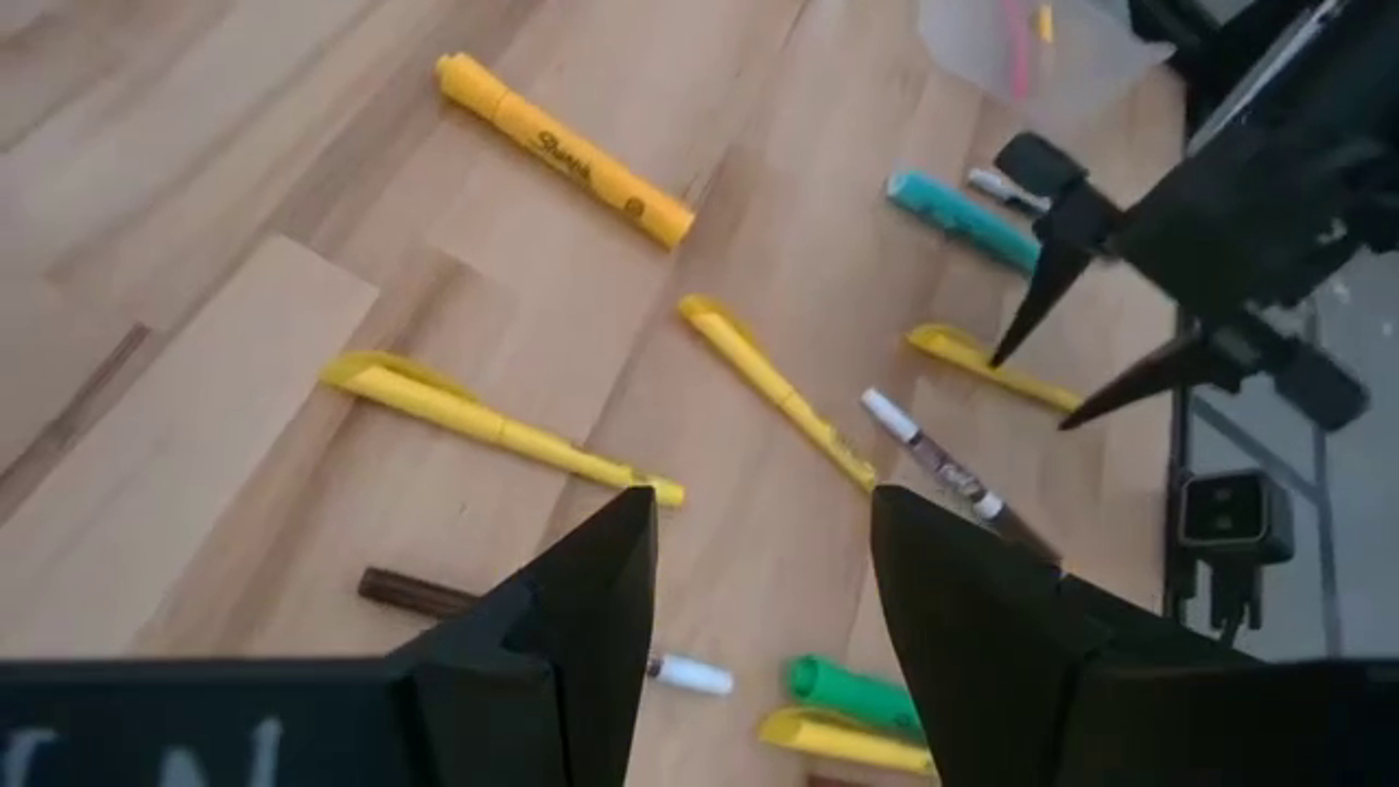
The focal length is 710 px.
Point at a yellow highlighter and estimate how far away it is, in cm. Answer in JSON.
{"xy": [707, 315], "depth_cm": 30.7}
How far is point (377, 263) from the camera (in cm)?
26.2
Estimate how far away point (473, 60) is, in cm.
30.6
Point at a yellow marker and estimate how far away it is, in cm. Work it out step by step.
Pixel: (473, 88)
Endpoints: (438, 62), (685, 231)
Span in pixels = sqrt((685 - 438)**2 + (231 - 62)**2) = 299 px
Physical span ~ 12.0 cm
Depth = focal length * physical span / span in pixels = 710 * 12.0 / 299 = 28.5 cm
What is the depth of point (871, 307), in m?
0.366
